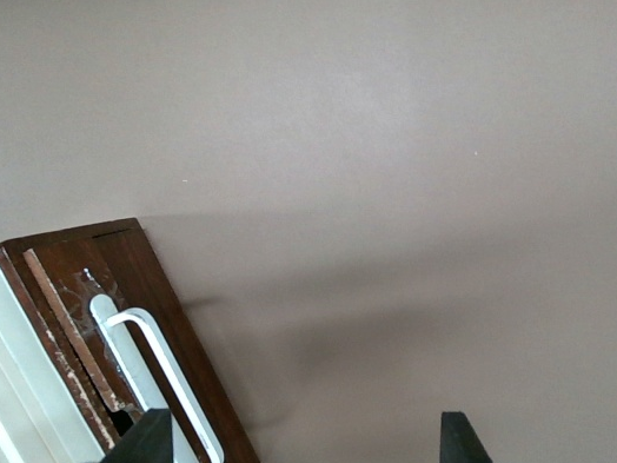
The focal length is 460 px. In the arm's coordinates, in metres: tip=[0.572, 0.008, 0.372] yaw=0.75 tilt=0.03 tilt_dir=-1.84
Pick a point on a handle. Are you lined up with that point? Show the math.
Handle: pixel (154, 392)
Going straight down, the gripper lands at: (333, 234)
Error right in the picture ≈ -0.150 m
Error up in the picture ≈ -0.113 m
Picture right, in the arm's axes = (cos(yaw), sin(yaw)) = (cos(0.75), sin(0.75)) = (0.732, 0.682)
Picture up, in the arm's axes = (-sin(yaw), cos(yaw)) = (-0.682, 0.732)
Move = error right × picture right + error up × picture up = -0.150 × (0.732, 0.682) + (-0.113) × (-0.682, 0.732) = (-0.033, -0.185) m
Target = tip + move = (0.572, 0.008) + (-0.033, -0.185) = (0.539, -0.177) m
Length of the move = √((-0.033)² + (-0.185)²) = 0.188 m
Lined up (within 0.02 m)? 0.188 ≥ 0.02, so no
